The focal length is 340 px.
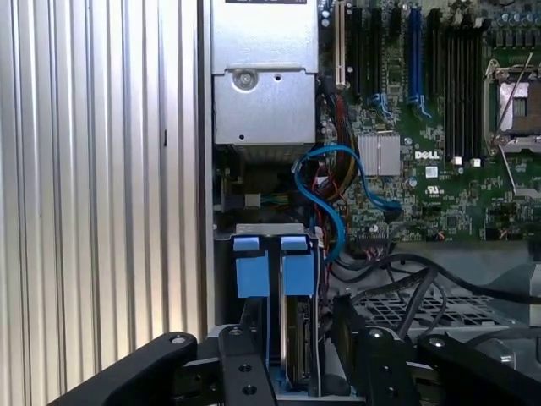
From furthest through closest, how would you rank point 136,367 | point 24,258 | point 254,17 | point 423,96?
point 24,258 > point 423,96 > point 254,17 > point 136,367

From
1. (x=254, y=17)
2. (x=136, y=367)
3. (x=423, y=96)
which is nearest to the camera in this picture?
(x=136, y=367)

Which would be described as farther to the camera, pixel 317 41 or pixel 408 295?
pixel 408 295

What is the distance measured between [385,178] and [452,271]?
0.435 feet

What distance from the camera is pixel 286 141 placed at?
0.681 ft

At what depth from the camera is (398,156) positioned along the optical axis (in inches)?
13.63

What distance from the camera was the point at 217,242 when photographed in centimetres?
21.7

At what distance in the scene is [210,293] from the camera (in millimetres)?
205

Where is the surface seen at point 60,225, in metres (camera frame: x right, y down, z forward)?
(-0.227, 0.019, 0.360)

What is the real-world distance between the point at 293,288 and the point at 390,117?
22.7 centimetres

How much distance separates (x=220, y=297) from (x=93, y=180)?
23.0 cm

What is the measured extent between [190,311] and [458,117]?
0.35m

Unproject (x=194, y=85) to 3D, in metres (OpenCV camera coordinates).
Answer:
(-0.082, -0.134, 0.365)

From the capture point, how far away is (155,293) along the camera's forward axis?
366 mm

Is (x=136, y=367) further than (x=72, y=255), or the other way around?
(x=72, y=255)

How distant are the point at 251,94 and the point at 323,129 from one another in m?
0.12

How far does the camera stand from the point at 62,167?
357mm

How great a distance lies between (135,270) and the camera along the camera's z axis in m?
0.36

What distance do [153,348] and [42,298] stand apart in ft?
1.10

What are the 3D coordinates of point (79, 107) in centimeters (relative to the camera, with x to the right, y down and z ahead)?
(-20.4, -10.7, 35.7)

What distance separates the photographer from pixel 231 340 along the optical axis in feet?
0.38

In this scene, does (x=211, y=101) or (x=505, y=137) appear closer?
(x=211, y=101)

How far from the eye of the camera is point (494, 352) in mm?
233
